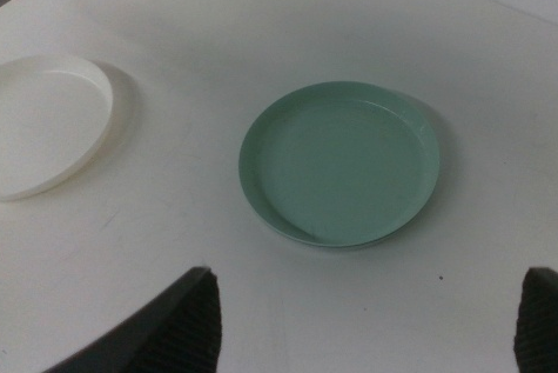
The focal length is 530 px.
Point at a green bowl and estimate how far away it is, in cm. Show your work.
Pixel: (340, 148)
Edge pixels: (240, 164), (438, 164)
Apparent size = 438 - 240 = 198 px
True size: about 18.5 cm
Distance from the camera = focal length * true size / apparent size = 530 * 18.5 / 198 = 49.5 cm
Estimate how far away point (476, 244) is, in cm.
45.3
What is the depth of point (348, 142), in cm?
52.1
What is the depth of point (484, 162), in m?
0.50
